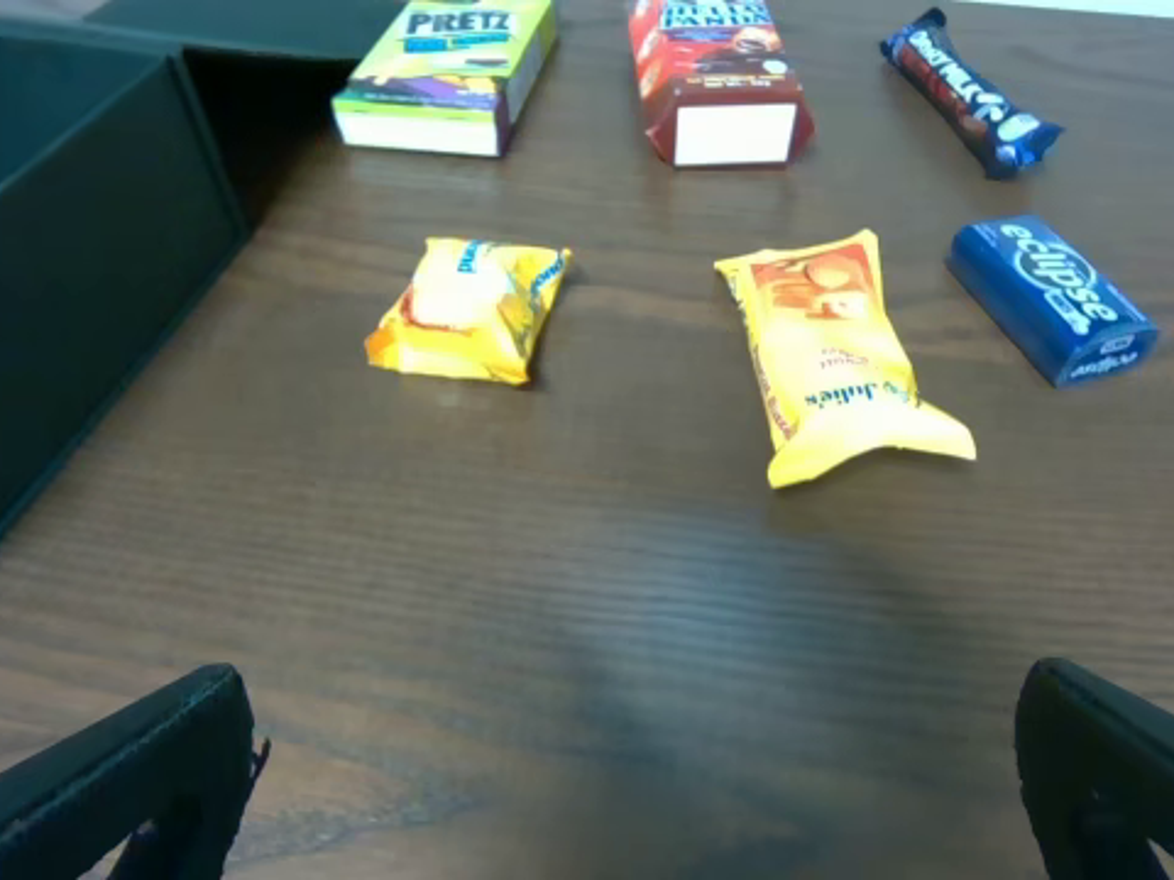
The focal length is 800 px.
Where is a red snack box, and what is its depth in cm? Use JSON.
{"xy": [730, 118], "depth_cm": 36.4}
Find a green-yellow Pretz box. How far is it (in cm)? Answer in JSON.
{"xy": [436, 94], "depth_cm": 37.1}
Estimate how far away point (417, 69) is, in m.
0.384
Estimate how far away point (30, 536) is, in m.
0.244
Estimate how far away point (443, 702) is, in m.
0.216
